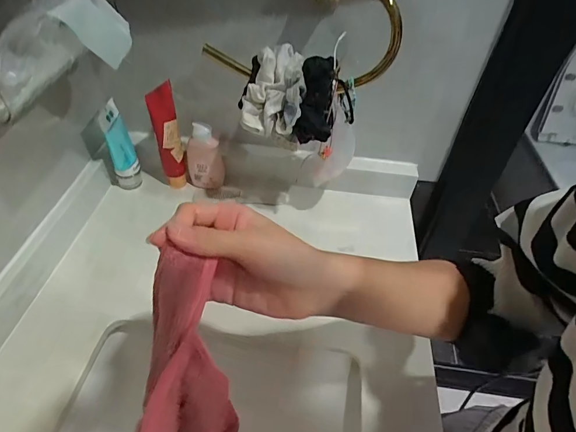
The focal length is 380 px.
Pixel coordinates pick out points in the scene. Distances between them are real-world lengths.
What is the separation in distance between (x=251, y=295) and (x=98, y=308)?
29.7 centimetres

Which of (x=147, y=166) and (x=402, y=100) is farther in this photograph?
(x=147, y=166)

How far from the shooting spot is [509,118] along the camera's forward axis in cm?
54.4

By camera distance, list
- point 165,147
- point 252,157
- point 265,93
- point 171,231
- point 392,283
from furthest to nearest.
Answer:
point 252,157 > point 165,147 > point 265,93 > point 392,283 > point 171,231

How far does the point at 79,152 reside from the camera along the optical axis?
553 millimetres

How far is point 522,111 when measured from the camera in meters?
0.536

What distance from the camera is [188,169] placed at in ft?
1.985

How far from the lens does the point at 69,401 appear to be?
1.339ft

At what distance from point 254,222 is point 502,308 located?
220 millimetres

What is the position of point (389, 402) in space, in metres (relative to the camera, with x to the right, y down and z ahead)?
(0.108, 0.198, 0.406)

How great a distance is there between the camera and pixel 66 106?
51.2cm

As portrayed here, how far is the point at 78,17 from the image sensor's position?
36.0cm

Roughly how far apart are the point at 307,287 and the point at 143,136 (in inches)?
18.90

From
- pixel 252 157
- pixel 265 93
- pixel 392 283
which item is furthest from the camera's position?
pixel 252 157

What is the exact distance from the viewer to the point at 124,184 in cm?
61.1

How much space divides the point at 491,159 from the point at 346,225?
241 mm

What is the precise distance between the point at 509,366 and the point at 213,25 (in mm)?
484

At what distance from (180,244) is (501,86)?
0.487 meters

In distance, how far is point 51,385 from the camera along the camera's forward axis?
40.7cm

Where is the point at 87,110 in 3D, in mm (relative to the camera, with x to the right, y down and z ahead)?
(-292, -154, 558)

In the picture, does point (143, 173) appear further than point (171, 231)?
Yes

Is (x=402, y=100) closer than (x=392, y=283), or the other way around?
(x=392, y=283)

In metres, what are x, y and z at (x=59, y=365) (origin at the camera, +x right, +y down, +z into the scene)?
(-0.250, 0.163, 0.419)
